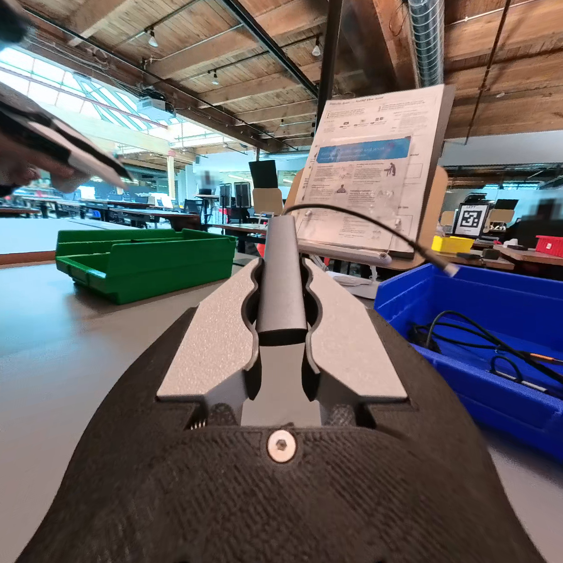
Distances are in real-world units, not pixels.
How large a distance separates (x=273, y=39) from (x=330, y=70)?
3.564 metres

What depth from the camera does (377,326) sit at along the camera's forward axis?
3.35 inches

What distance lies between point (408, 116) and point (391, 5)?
115.80 inches

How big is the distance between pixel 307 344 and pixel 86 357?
0.293 meters

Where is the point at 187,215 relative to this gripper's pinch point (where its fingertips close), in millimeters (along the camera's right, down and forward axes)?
(-1412, -982, 3408)

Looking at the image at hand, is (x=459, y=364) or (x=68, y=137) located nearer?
(x=459, y=364)

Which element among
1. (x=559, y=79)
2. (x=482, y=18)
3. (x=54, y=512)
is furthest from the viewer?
(x=559, y=79)

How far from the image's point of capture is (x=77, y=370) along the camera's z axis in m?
0.238

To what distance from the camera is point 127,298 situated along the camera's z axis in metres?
0.400

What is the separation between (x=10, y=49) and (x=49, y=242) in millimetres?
5795

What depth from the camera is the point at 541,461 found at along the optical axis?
18.3 cm

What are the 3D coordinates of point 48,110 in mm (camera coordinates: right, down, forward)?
(-4735, -3482, 4807)

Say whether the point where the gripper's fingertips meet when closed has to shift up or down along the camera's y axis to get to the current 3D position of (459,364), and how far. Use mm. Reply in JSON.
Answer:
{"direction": "down", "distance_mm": 88}

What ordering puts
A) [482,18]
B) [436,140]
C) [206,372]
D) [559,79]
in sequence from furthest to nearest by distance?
[559,79]
[482,18]
[436,140]
[206,372]

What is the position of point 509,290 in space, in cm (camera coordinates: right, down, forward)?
(36.8, 1.4, 38.0)

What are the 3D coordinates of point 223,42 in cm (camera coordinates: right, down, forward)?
(-89.0, -369.0, 364.9)

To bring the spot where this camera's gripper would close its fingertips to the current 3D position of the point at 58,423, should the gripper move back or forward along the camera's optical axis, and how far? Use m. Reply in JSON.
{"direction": "forward", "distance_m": 0.028}

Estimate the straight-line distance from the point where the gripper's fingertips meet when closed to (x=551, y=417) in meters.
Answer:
0.225

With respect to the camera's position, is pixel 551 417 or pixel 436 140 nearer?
pixel 551 417

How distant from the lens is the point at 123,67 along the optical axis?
14.365 feet

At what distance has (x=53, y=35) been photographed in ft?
11.958

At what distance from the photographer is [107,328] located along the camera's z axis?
1.051ft

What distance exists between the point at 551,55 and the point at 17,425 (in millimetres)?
6324

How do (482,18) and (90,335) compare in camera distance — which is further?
(482,18)

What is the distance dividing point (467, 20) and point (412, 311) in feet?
15.832

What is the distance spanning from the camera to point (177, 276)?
1.531 feet

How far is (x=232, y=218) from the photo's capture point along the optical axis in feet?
15.987
